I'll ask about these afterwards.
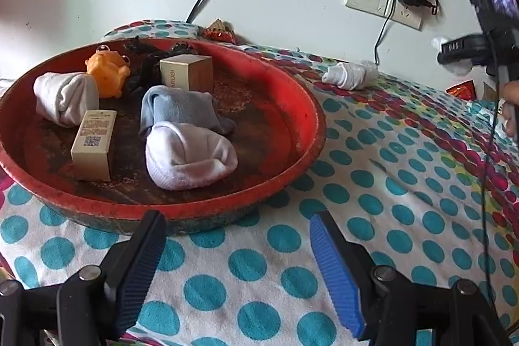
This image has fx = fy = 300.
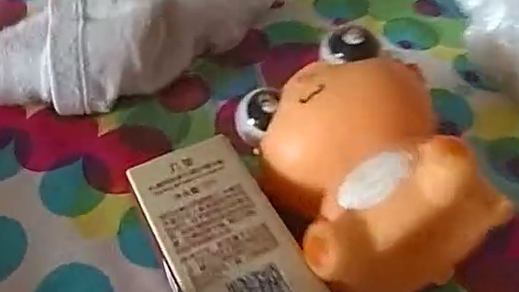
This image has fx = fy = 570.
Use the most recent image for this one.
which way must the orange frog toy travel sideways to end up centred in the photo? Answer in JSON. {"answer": "left"}
